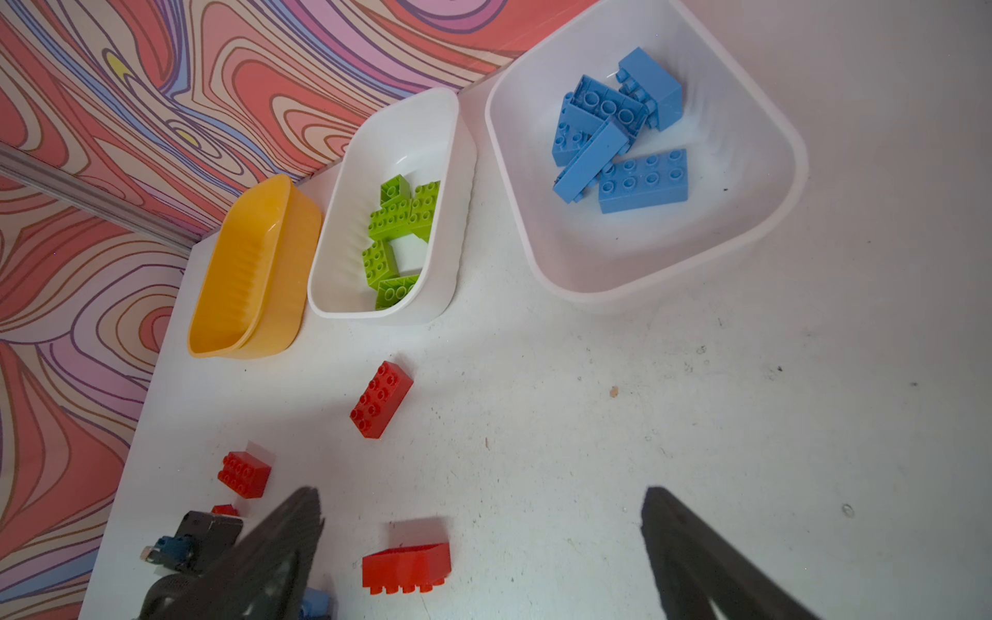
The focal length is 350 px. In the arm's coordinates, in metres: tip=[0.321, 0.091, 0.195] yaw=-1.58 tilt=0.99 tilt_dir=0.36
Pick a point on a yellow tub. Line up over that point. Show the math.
Yellow tub: pixel (274, 254)
Going straight down, the gripper lands at: (600, 488)
Offset right in the image ≈ -0.341 m
Offset up in the image ≈ 0.244 m
Image right, in the arm's axes = (cos(yaw), sin(yaw)) = (cos(-1.58), sin(-1.58)) = (-0.009, -1.000)
Image up, in the arm's axes = (-sin(yaw), cos(yaw)) = (1.000, -0.009)
Move = offset right × image right + offset up × image up = -0.341 × (-0.009, -1.000) + 0.244 × (1.000, -0.009) = (0.247, 0.339) m
New position = tip + move = (0.321, 0.091) + (0.247, 0.339) = (0.568, 0.430) m
Distance to move = √(0.247² + 0.339²) = 0.419 m
Lined up before the move (within 0.02 m)? 0.419 ≥ 0.02, so no
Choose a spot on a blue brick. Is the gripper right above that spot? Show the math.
Blue brick: pixel (646, 182)
Going straight down, the gripper lands at: (600, 488)
Offset right in the image ≈ 0.070 m
Offset up in the image ≈ 0.201 m
Image right, in the arm's axes = (cos(yaw), sin(yaw)) = (cos(-1.58), sin(-1.58)) = (-0.009, -1.000)
Image up, in the arm's axes = (-sin(yaw), cos(yaw)) = (1.000, -0.009)
Move = offset right × image right + offset up × image up = 0.070 × (-0.009, -1.000) + 0.201 × (1.000, -0.009) = (0.200, -0.072) m
New position = tip + move = (0.321, 0.091) + (0.200, -0.072) = (0.521, 0.019) m
Distance to move = √(0.200² + (-0.072)²) = 0.213 m
Lined up (within 0.02 m)? 0.213 ≥ 0.02, so no
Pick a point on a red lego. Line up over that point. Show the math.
Red lego: pixel (390, 384)
Going straight down, the gripper lands at: (600, 488)
Offset right in the image ≈ -0.177 m
Offset up in the image ≈ 0.084 m
Image right, in the arm's axes = (cos(yaw), sin(yaw)) = (cos(-1.58), sin(-1.58)) = (-0.009, -1.000)
Image up, in the arm's axes = (-sin(yaw), cos(yaw)) = (1.000, -0.009)
Move = offset right × image right + offset up × image up = -0.177 × (-0.009, -1.000) + 0.084 × (1.000, -0.009) = (0.086, 0.176) m
New position = tip + move = (0.321, 0.091) + (0.086, 0.176) = (0.407, 0.267) m
Distance to move = √(0.086² + 0.176²) = 0.196 m
Lined up before the move (within 0.02 m)? 0.196 ≥ 0.02, so no
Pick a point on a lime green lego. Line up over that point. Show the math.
Lime green lego: pixel (394, 285)
Going straight down, the gripper lands at: (600, 488)
Offset right in the image ≈ -0.186 m
Offset up in the image ≈ 0.187 m
Image right, in the arm's axes = (cos(yaw), sin(yaw)) = (cos(-1.58), sin(-1.58)) = (-0.009, -1.000)
Image up, in the arm's axes = (-sin(yaw), cos(yaw)) = (1.000, -0.009)
Move = offset right × image right + offset up × image up = -0.186 × (-0.009, -1.000) + 0.187 × (1.000, -0.009) = (0.189, 0.184) m
New position = tip + move = (0.321, 0.091) + (0.189, 0.184) = (0.510, 0.275) m
Distance to move = √(0.189² + 0.184²) = 0.264 m
Lined up before the move (within 0.02 m)? 0.264 ≥ 0.02, so no
